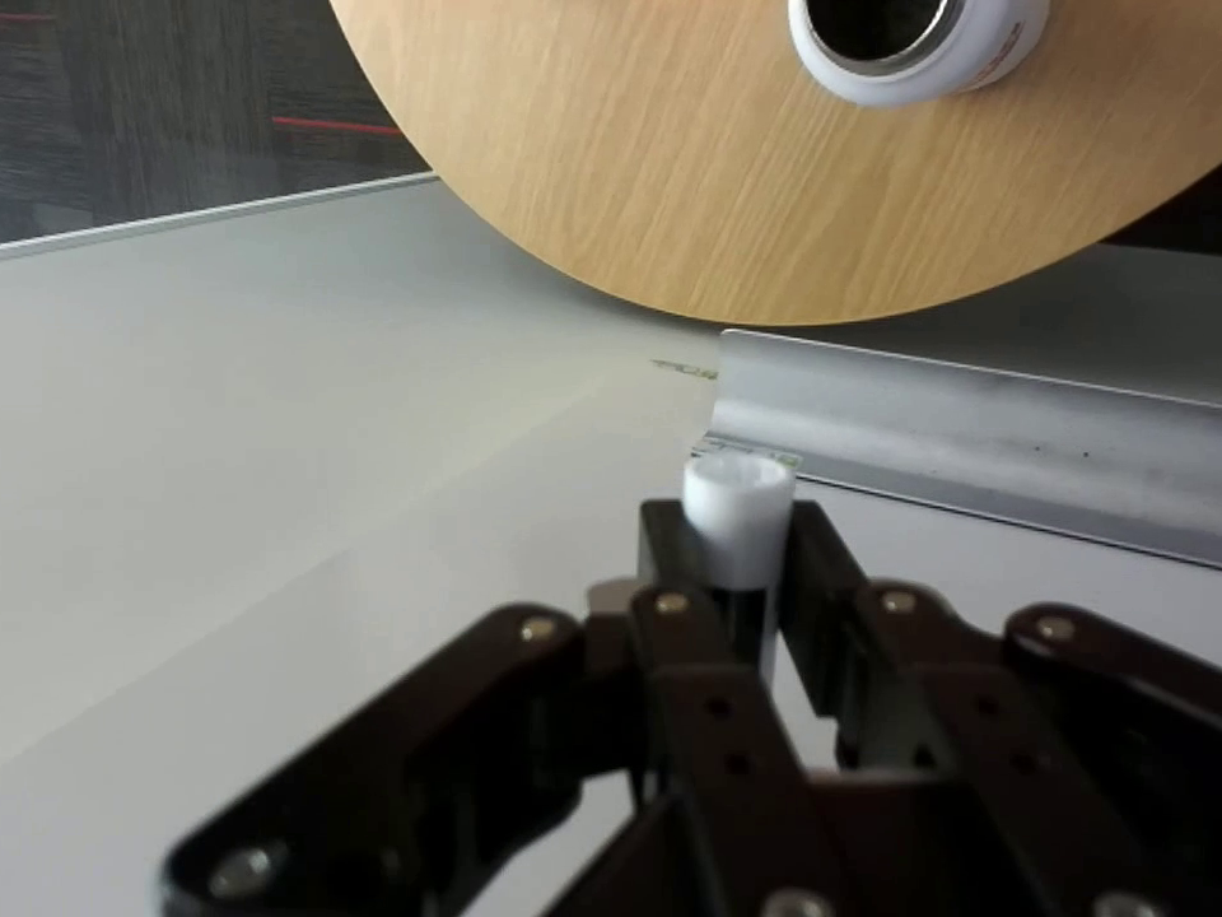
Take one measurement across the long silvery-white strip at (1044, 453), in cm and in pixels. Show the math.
Real size ~ 6.2 cm
Edges: (1031, 525), (1059, 381)
Size in pixels = sqrt((1059 - 1031)**2 + (525 - 381)**2) = 147 px
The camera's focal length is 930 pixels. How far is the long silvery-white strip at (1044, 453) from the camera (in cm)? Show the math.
Depth = focal length * real size / size in pixels = 930 * 6.2 / 147 = 39.2 cm
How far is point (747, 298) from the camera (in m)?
0.68
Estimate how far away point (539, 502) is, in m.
0.41
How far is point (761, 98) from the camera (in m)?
0.62
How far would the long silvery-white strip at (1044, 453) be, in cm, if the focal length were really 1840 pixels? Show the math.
Depth = focal length * real size / size in pixels = 1840 * 6.2 / 147 = 77.6 cm
